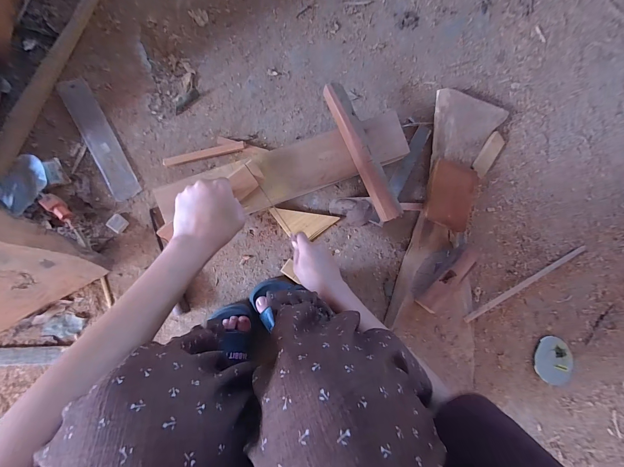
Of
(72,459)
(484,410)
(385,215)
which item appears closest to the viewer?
(72,459)

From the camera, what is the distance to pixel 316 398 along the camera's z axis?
156mm

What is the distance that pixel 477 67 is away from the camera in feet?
2.36

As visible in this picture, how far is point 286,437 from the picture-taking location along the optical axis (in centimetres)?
15.0

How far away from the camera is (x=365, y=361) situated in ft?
0.60

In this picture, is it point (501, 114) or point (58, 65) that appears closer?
point (58, 65)

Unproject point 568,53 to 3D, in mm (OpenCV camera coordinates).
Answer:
(684, -480, 755)

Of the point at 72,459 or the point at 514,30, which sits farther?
the point at 514,30

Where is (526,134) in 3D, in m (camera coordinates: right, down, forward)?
(0.543, -0.251, 0.716)

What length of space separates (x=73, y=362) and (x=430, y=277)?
62.0cm

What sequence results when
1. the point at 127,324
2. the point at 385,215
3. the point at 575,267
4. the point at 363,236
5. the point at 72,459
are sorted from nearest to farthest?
the point at 72,459
the point at 127,324
the point at 385,215
the point at 363,236
the point at 575,267

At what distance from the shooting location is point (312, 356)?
184 millimetres

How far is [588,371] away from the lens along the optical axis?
718 mm

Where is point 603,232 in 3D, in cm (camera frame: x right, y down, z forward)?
(76.3, -0.3, 74.2)

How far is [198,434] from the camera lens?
16.4 cm

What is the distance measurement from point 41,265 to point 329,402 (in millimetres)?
548

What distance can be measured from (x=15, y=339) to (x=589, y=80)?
144.7 centimetres

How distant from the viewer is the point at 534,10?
75.0 centimetres

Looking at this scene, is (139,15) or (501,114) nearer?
(139,15)

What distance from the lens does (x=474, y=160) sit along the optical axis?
67.9 cm

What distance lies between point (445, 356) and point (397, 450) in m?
0.58

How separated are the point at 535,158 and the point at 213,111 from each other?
79.8 centimetres

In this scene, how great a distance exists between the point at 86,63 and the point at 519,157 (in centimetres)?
100.8
